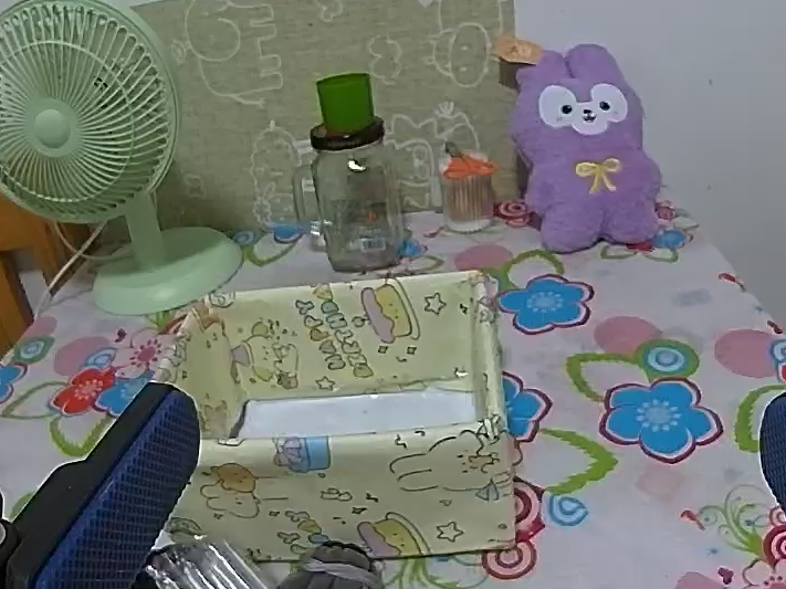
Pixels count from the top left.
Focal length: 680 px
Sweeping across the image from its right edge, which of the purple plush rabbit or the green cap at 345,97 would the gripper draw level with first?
the purple plush rabbit
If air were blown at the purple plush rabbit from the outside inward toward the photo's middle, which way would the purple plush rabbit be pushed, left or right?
left
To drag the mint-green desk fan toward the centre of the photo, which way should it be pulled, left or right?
right
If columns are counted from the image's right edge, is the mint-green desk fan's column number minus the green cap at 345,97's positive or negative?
positive
